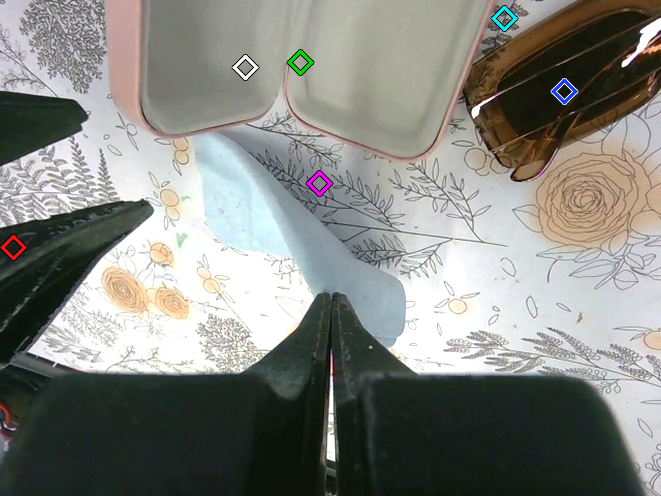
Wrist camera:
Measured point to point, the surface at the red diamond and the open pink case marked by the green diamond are 5.0 in apart.
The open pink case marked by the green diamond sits 6.9 in from the camera.
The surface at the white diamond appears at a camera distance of 6.0 in.
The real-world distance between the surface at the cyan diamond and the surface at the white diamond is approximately 3.8 in.
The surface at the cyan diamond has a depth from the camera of 5.7 in.
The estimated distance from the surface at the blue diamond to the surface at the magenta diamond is 4.3 in.
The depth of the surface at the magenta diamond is 7.9 in.
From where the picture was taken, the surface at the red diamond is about 4.8 in away.
